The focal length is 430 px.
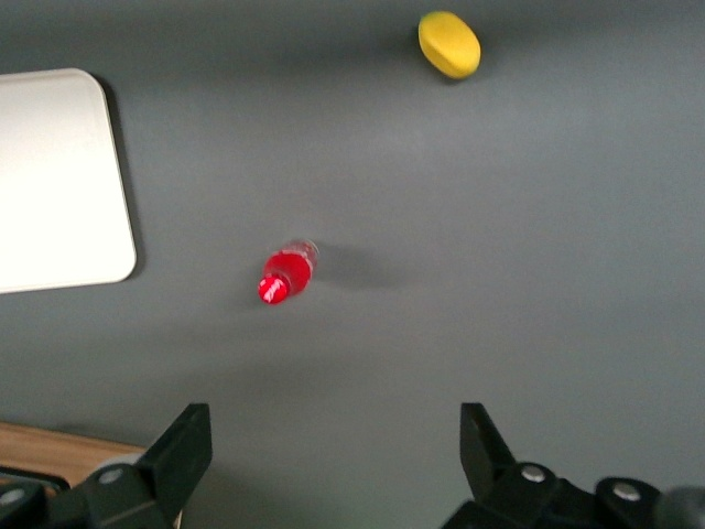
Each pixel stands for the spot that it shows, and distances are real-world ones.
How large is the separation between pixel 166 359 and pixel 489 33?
608mm

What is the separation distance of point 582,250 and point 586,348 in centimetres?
14.4

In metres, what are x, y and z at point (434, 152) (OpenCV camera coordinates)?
(0.099, -0.146, 0.549)

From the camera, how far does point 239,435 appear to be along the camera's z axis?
61.8cm

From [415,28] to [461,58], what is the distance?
0.082 meters

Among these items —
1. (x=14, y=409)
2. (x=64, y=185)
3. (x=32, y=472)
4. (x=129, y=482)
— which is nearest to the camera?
(x=129, y=482)

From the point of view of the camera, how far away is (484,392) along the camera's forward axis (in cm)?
61.3

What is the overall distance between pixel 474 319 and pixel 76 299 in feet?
1.797

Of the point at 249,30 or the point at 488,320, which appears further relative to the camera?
the point at 488,320

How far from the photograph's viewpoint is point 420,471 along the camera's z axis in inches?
24.99

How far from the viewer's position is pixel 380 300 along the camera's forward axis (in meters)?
0.584

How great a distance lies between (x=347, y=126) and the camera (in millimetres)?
541

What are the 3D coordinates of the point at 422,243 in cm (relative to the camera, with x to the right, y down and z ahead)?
(8.7, -3.0, 57.1)

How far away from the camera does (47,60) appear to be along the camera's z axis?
20.41 inches

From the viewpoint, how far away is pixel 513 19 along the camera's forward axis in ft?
1.712

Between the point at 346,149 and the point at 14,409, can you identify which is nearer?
the point at 346,149

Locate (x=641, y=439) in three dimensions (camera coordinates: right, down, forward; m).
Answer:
(0.428, 0.263, 0.633)

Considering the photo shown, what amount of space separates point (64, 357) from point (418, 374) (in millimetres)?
499

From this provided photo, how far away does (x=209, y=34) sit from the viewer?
51.7 cm

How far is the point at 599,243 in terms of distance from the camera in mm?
576

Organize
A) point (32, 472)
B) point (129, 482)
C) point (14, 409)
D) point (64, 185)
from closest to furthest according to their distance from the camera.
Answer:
point (129, 482)
point (32, 472)
point (64, 185)
point (14, 409)

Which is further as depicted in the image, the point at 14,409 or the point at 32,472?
the point at 14,409

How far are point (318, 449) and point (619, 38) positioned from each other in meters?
0.685
